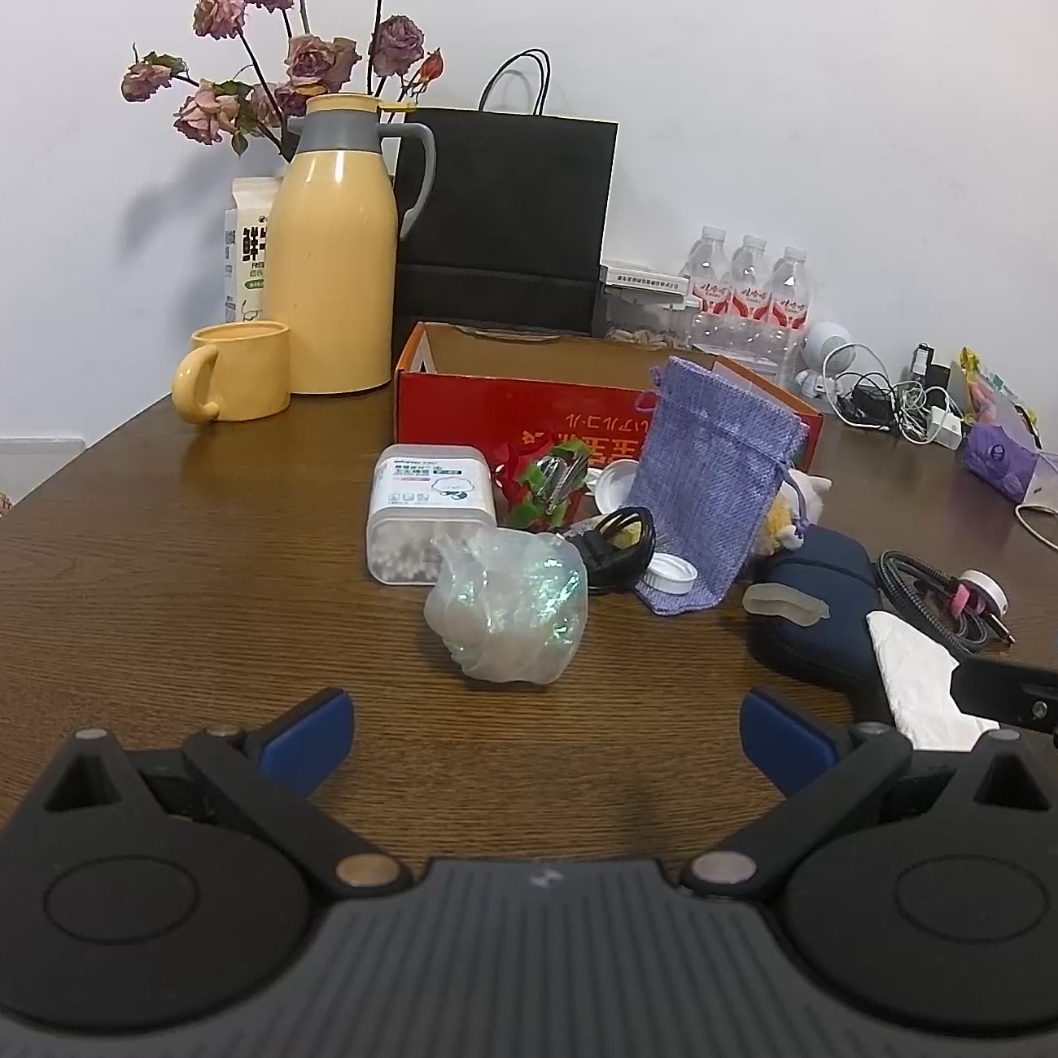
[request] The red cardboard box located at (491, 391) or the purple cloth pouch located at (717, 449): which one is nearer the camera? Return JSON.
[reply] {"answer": "purple cloth pouch"}
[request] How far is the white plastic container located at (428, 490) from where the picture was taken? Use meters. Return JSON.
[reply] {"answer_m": 0.298}
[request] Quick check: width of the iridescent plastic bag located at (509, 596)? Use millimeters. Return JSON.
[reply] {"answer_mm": 60}
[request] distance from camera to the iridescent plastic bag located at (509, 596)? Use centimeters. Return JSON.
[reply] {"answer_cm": 21.6}
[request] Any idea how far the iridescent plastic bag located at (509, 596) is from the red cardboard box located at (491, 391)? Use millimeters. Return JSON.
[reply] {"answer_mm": 223}
